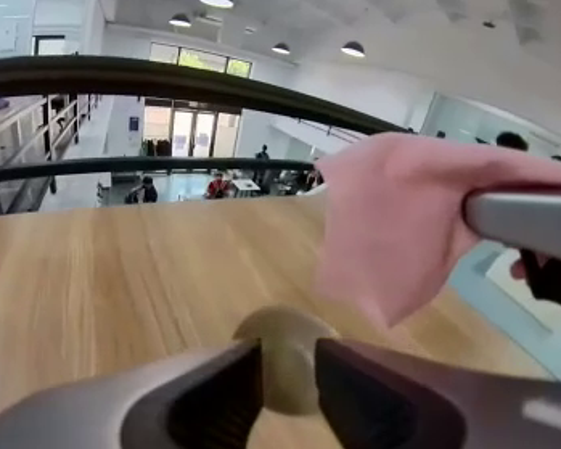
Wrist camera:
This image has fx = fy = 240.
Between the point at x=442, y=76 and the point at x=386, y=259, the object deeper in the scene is the point at x=442, y=76.
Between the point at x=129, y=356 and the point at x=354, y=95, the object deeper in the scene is the point at x=354, y=95.
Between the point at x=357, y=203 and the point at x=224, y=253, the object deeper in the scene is the point at x=224, y=253.
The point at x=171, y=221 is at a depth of 42 cm.
